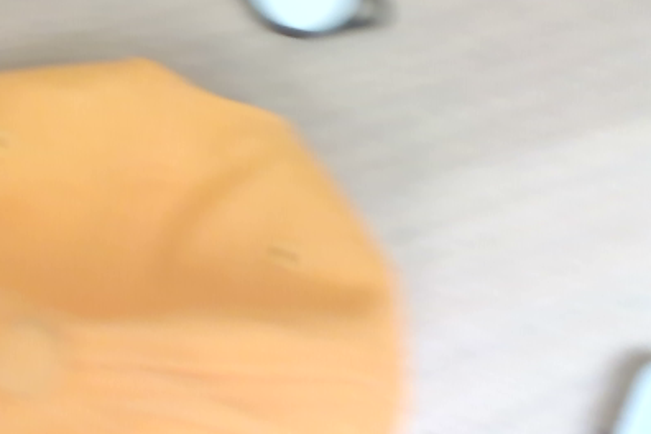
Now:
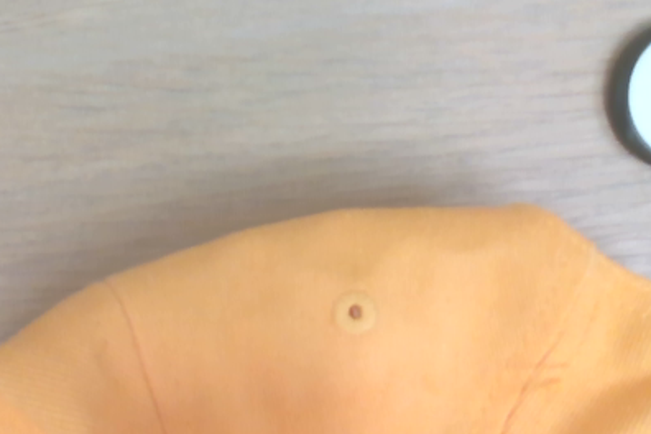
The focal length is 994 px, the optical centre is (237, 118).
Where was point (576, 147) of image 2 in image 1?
[216, 25]
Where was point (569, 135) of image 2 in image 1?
[210, 16]
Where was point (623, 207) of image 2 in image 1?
[261, 67]
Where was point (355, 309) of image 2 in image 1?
out of view
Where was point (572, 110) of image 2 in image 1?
out of view
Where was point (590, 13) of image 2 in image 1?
out of view
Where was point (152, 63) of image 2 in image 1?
out of view
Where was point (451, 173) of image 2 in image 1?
[118, 53]
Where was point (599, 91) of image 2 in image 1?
out of view
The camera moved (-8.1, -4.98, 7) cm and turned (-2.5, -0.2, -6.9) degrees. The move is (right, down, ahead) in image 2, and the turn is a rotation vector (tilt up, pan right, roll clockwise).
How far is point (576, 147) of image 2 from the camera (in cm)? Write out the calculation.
In image 1: (216, 25)
Lens distortion: small
With the camera's turn undone = (216, 25) rotated by (2.5, 0.2, 6.9) degrees = (233, -21)
Disparity in x = 233 - 576 = -343 px
Pixels from centre = 233 - 237 = -4 px
Depth = (focal length * move right - pixels from centre * move ahead) / disparity = (994 * (-8.1) - (-4) * 7) / (-343) = (-8051.4 - (-28)) / (-343) = -8023.4 / (-343) = 23.4 cm
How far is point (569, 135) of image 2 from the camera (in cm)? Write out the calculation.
In image 1: (210, 16)
Lens distortion: small
With the camera's turn undone = (210, 16) rotated by (2.5, 0.2, 6.9) degrees = (228, -30)
Disparity in x = 228 - 569 = -341 px
Pixels from centre = 228 - 237 = -9 px
Depth = (focal length * move right - pixels from centre * move ahead) / disparity = (994 * (-8.1) - (-9) * 7) / (-341) = (-8051.4 - (-63)) / (-341) = -7988.4 / (-341) = 23.4 cm
